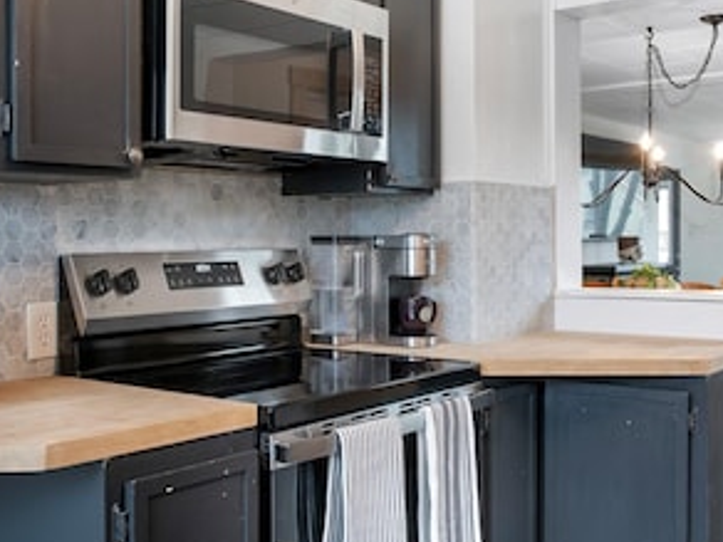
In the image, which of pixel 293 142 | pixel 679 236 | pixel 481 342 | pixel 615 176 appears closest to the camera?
pixel 293 142

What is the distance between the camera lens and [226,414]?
1.65 m

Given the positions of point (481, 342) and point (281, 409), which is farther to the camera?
point (481, 342)

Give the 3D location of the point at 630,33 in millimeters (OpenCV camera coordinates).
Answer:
(1226, -1088, 4507)

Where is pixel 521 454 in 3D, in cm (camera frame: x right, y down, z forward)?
(40, 46, 253)

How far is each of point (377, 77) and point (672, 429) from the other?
1116 mm

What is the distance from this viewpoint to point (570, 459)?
8.37 feet

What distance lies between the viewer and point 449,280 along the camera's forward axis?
2787 millimetres

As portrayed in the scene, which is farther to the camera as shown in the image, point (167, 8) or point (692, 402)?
point (692, 402)

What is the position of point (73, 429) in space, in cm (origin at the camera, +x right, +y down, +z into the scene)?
(-43, 24, 148)

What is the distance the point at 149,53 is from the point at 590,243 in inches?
224

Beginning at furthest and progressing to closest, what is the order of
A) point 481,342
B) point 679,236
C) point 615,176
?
point 679,236
point 615,176
point 481,342

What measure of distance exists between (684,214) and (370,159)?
730 cm

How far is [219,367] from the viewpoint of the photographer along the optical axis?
2.32 meters

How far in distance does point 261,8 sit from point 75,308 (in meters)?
0.76

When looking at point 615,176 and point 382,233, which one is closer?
point 382,233

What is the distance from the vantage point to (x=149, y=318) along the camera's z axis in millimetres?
2269

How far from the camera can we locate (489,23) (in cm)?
281

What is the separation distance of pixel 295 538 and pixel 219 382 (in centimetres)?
39

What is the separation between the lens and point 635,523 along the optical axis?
8.15 feet

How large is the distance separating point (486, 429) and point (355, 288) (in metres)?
0.57

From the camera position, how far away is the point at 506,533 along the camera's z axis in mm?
2466

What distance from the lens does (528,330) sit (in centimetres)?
297
